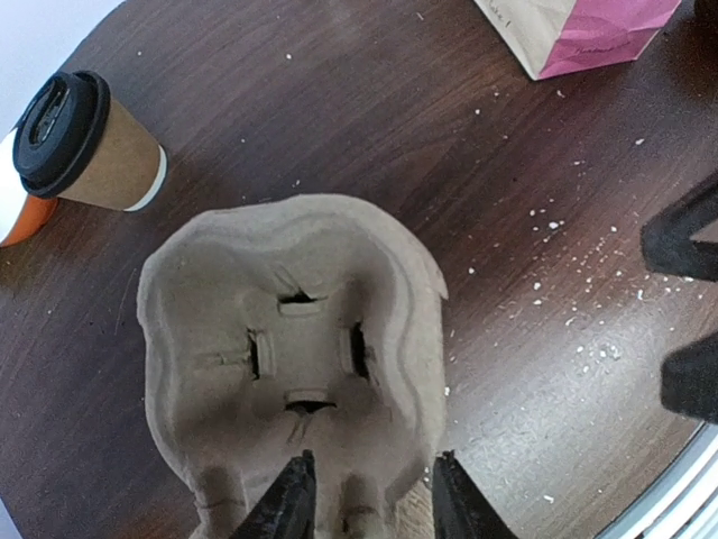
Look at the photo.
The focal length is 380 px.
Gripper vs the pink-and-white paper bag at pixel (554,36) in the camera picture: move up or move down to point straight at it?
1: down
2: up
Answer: 2: up
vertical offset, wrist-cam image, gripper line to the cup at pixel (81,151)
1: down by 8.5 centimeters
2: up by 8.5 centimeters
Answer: 2: up by 8.5 centimeters
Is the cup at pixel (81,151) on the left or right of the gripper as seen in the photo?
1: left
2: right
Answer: 1: left
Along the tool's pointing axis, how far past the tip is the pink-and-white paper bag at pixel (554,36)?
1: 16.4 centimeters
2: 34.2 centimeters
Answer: 1: 16.4 centimeters
